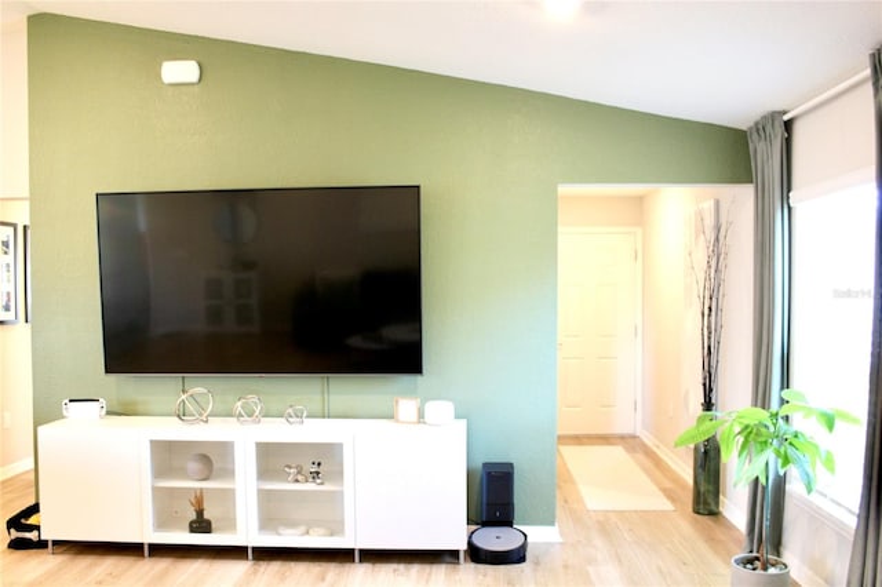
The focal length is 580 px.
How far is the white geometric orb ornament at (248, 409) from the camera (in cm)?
337.1
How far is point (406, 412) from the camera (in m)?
3.197
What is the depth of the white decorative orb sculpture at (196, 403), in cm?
344.5
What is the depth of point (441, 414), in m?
3.141
